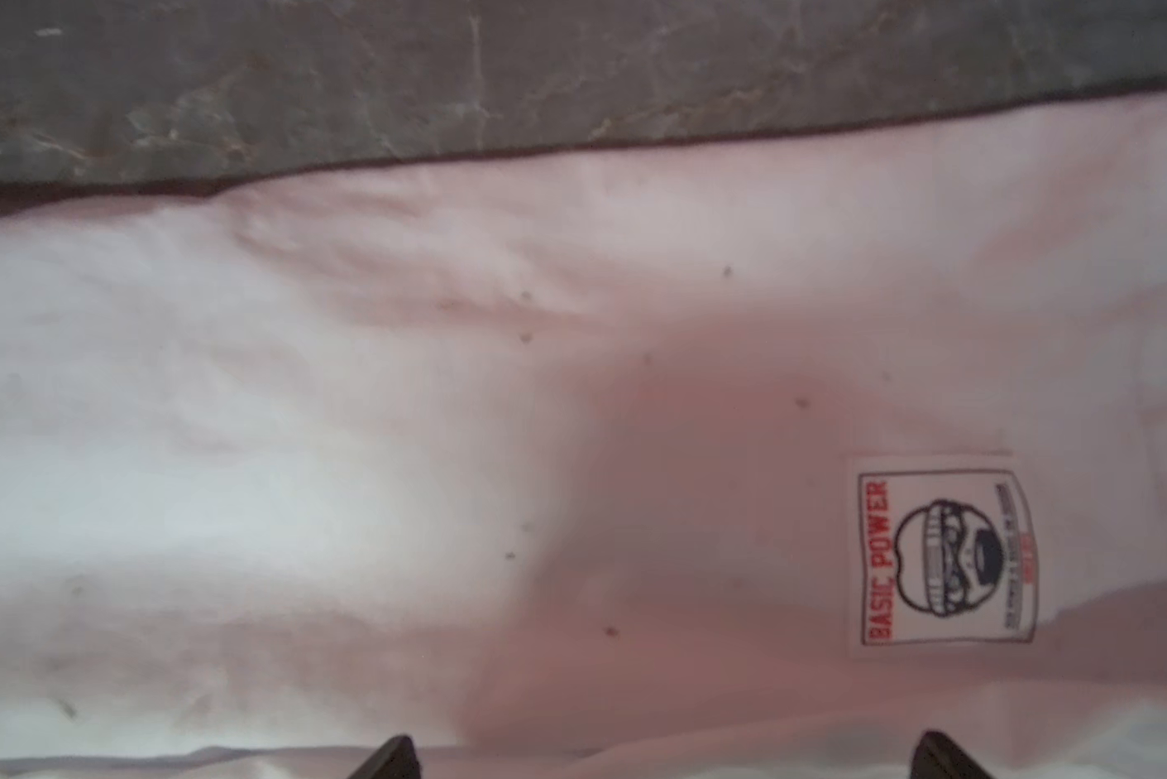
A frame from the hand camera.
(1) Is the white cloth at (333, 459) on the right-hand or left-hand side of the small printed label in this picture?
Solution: left
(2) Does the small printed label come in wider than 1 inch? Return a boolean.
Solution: True
